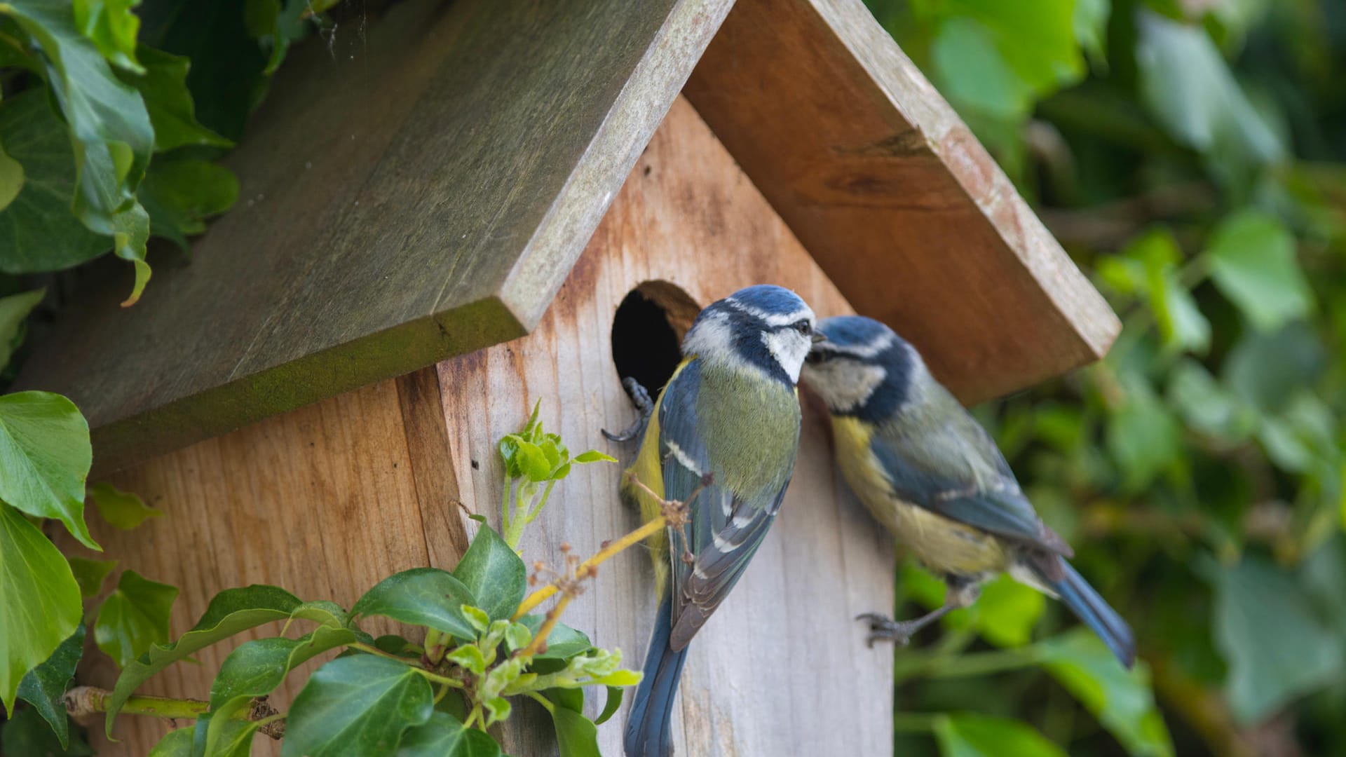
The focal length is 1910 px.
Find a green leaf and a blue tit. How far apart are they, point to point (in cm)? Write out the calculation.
Green leaf: at (205, 635), depth ≈ 35.8 cm
Blue tit: at (939, 480), depth ≈ 48.4 cm
Offset across the image ≈ 15.7 cm
Depth offset = 48.4 - 35.8 = 12.6 cm
Distance = sqrt(offset across the image^2 + depth offset^2) = sqrt(15.7^2 + 12.6^2) = 20.1 cm
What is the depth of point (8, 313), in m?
0.41
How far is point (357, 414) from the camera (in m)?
0.39
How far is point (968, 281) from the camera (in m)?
0.48
